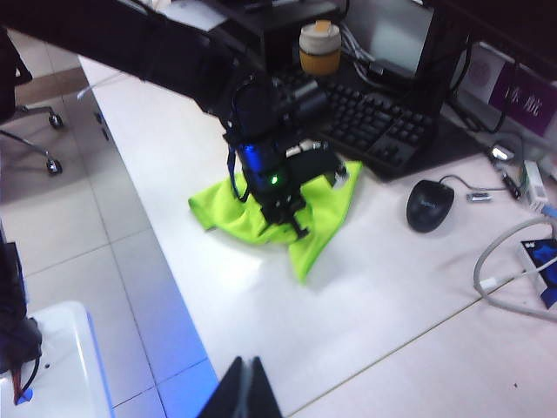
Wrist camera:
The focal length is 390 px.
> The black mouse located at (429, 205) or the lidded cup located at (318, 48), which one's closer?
the black mouse
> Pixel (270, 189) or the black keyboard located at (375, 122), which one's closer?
pixel (270, 189)
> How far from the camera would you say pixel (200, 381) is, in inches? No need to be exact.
about 47 in
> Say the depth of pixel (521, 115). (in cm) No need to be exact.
about 64 cm
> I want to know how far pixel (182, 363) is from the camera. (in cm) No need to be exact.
about 123 cm
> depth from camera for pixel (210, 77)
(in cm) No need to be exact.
about 36 cm
